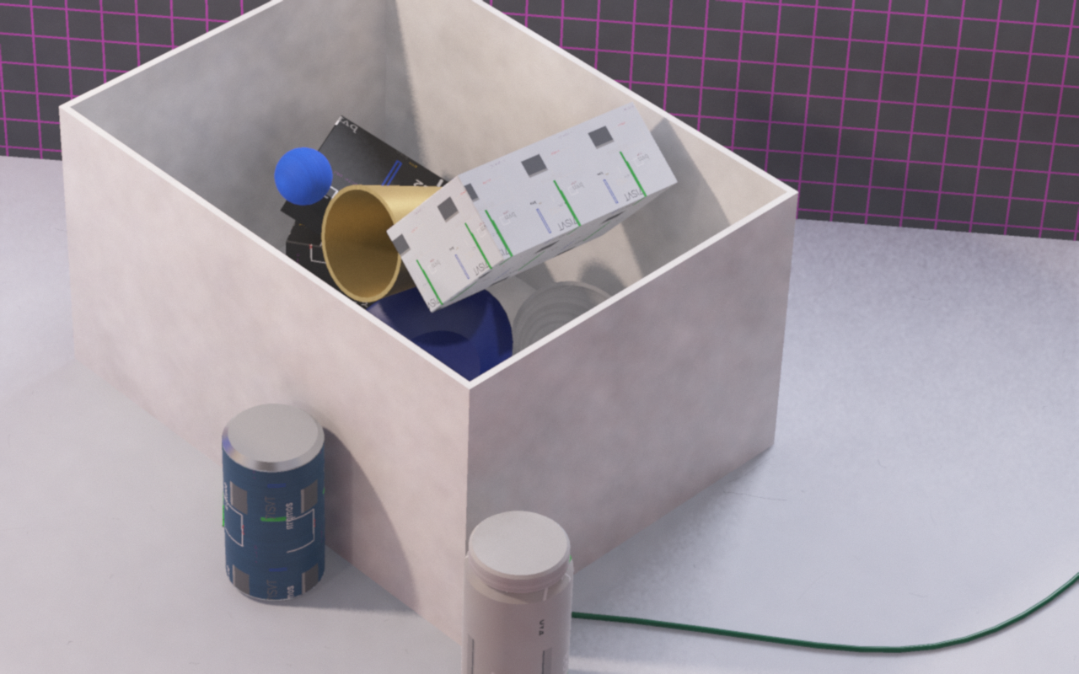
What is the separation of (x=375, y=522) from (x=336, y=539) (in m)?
0.06

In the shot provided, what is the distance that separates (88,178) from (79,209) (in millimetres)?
36

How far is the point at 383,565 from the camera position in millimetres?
2417

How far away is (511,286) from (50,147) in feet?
1.76

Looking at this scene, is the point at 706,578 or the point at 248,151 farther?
the point at 248,151

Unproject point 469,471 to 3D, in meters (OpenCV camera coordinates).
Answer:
(-0.044, 0.084, 2.294)

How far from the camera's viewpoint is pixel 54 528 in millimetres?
2465

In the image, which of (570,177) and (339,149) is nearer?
(570,177)

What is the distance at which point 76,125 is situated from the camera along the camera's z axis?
8.069 feet

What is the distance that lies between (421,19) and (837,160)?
1.567 ft

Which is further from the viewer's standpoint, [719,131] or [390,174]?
[719,131]

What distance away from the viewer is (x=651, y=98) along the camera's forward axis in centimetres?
295.0

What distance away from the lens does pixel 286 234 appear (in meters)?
2.70

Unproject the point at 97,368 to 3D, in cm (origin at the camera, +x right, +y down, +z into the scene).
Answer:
(-31.2, 2.2, 258.7)

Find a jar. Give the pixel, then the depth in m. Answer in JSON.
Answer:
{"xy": [517, 596], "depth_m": 2.252}

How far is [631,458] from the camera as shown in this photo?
2428 mm

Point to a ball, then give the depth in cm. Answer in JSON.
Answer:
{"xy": [303, 176], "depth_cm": 250.2}

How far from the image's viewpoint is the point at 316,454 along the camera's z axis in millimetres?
2353

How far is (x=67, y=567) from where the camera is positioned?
2.44 metres
